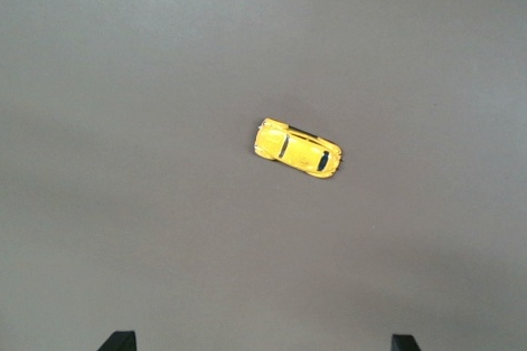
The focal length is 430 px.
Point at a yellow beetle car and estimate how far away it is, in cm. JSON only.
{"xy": [295, 150], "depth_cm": 51.8}
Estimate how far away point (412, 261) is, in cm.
56.9
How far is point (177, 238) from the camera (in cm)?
58.4
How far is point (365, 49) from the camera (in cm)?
52.6
